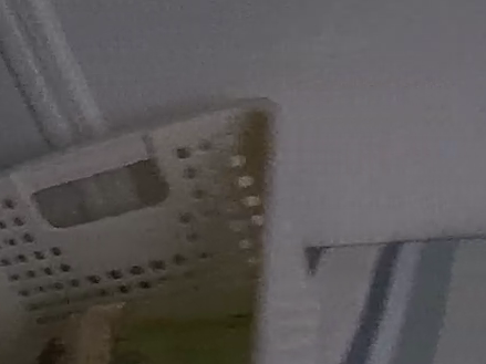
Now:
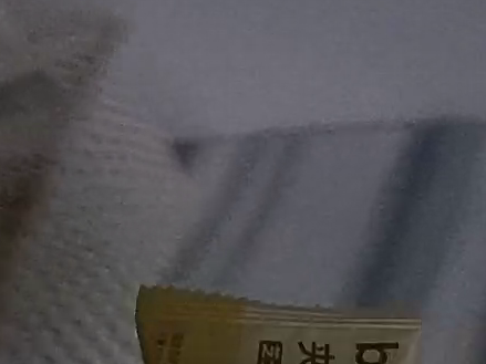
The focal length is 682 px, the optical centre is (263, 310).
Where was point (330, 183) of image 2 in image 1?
out of view
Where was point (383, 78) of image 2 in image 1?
out of view
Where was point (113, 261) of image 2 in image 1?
out of view
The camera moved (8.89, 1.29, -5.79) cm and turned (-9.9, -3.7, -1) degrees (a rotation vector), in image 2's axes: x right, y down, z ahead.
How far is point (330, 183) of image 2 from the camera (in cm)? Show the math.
Same point in image 1: out of view, so can't triangulate
Depth ~ 35.0 cm
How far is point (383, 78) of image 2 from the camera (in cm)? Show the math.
Same point in image 1: out of view, so can't triangulate
Depth ~ 33.8 cm
